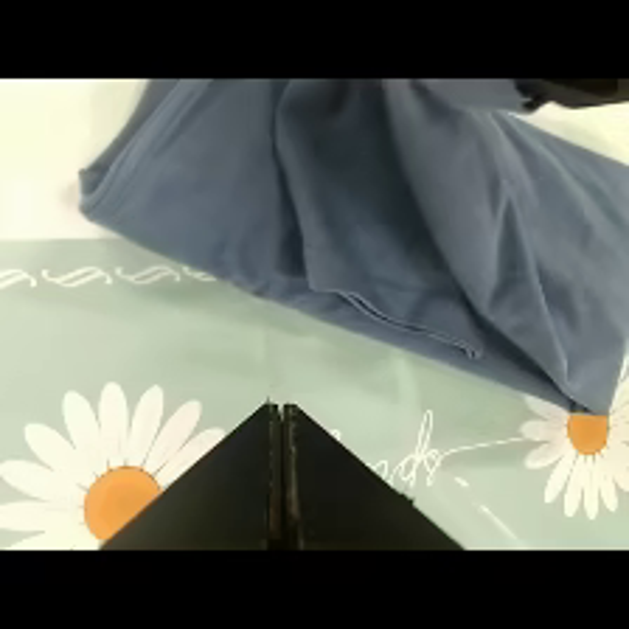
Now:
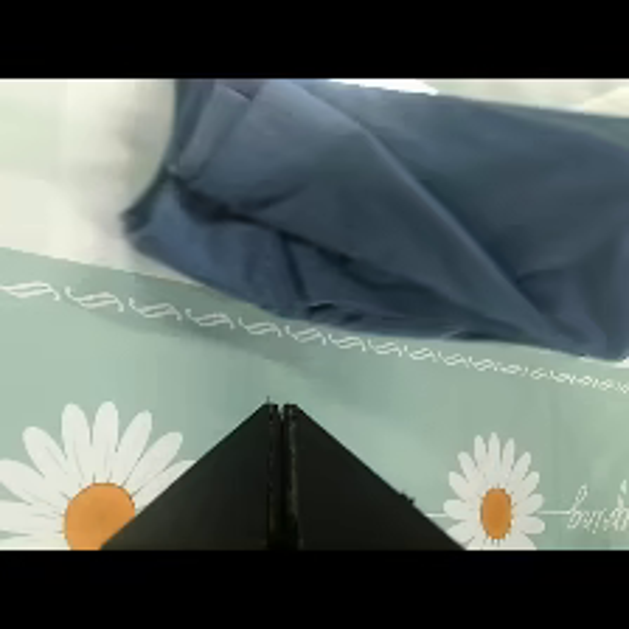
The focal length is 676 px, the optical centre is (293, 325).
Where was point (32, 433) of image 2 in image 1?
[33, 430]
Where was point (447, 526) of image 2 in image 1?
[525, 454]
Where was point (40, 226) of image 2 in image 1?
[1, 207]
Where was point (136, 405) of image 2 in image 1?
[143, 382]
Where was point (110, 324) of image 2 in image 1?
[99, 300]
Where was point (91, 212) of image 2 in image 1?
[55, 179]
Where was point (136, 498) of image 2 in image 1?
[158, 476]
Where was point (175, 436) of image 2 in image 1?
[193, 406]
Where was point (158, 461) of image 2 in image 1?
[177, 436]
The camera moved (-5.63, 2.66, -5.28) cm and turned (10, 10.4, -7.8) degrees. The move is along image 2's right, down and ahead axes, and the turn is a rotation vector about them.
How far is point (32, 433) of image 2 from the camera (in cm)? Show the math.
Same point in image 1: (33, 430)
Lens distortion: small
Corrected for the turn = (33, 430) rotated by (-10, -10.4, 7.8) degrees = (-158, 521)
Shift in x = -158 - 32 = -190 px
Pixels from centre = -158 - 293 = -451 px
Depth = (focal length * move right - pixels from centre * move ahead) / shift = (676 * (-5.63) - (-451) * (-5.28)) / (-190) = (-3805.88 - 2381.28) / (-190) = -6187.16 / (-190) = 32.6 cm
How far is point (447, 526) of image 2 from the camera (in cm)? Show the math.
Same point in image 1: (525, 454)
Lens distortion: small
Corrected for the turn = (525, 454) rotated by (-10, -10.4, 7.8) degrees = (376, 596)
Shift in x = 376 - 447 = -71 px
Pixels from centre = 376 - 293 = 83 px
Depth = (focal length * move right - pixels from centre * move ahead) / shift = (676 * (-5.63) - 83 * (-5.28)) / (-71) = (-3805.88 - (-438.24)) / (-71) = -3367.64 / (-71) = 47.4 cm
